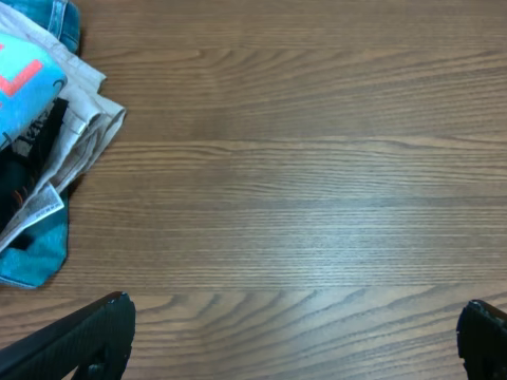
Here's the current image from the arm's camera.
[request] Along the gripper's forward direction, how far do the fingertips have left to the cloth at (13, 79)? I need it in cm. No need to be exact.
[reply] 16 centimetres
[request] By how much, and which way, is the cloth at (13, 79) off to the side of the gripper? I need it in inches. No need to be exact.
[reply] left: 7 inches
